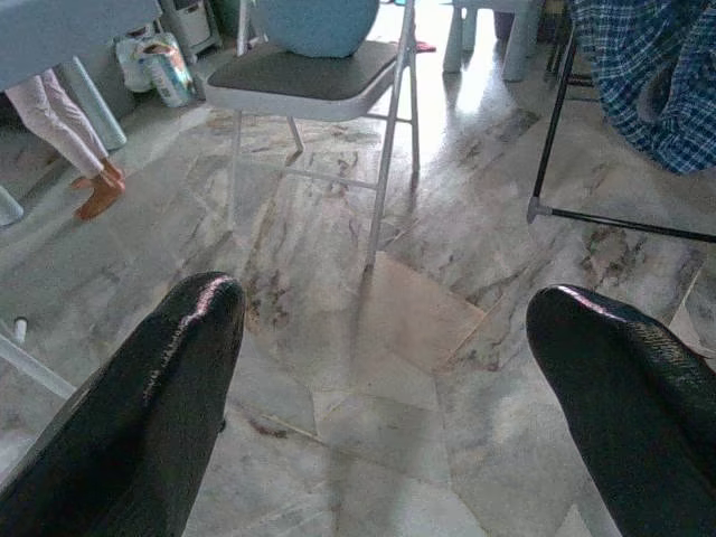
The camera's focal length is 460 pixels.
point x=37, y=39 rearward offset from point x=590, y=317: 22.8 centimetres
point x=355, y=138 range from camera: 144.4 centimetres
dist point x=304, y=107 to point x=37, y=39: 55.4 centimetres
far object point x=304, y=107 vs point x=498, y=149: point x=498, y=149
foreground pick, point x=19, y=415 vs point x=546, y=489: point x=546, y=489
